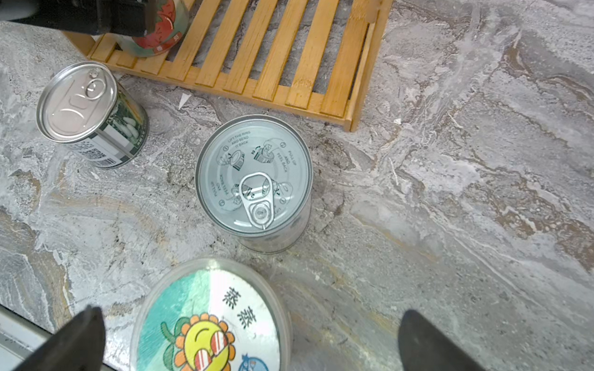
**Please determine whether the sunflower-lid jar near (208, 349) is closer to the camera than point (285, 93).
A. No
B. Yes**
B.

